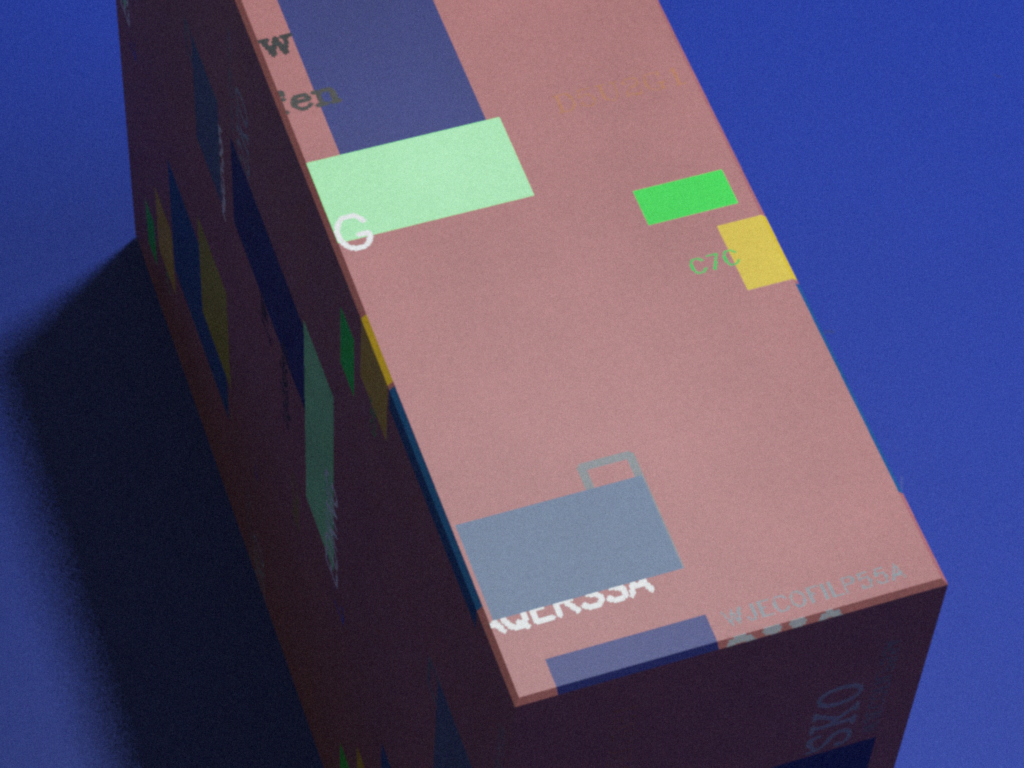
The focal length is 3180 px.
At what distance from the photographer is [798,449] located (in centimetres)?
44.2

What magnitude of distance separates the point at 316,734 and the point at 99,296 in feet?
0.383

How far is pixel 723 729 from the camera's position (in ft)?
1.455

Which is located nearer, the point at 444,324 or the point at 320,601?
the point at 444,324

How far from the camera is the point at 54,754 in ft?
1.969

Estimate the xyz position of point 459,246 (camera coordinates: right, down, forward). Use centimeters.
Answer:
(-0.8, -2.0, 46.0)

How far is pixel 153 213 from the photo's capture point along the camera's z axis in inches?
25.05

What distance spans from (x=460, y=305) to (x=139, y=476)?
0.648 ft

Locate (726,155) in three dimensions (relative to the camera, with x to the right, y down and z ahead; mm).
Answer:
(32, -34, 472)

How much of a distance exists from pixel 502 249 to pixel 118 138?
24.5cm

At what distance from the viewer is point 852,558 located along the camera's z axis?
432mm

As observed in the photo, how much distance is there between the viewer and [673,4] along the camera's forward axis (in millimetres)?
718

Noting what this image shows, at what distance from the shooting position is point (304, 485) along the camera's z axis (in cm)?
53.9

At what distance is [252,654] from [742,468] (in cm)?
19.7

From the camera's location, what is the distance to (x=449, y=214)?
46.3 centimetres

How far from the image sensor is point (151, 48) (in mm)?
583

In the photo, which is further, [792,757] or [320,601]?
[320,601]

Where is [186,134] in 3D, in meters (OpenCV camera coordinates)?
(-0.058, -0.045, 0.568)

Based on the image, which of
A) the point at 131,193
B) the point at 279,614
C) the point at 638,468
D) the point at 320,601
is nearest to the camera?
the point at 638,468

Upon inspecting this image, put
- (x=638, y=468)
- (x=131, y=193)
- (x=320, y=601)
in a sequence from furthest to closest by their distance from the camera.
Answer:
(x=131, y=193), (x=320, y=601), (x=638, y=468)

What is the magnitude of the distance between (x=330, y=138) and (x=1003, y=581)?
0.217m

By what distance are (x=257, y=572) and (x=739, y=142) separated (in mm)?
153
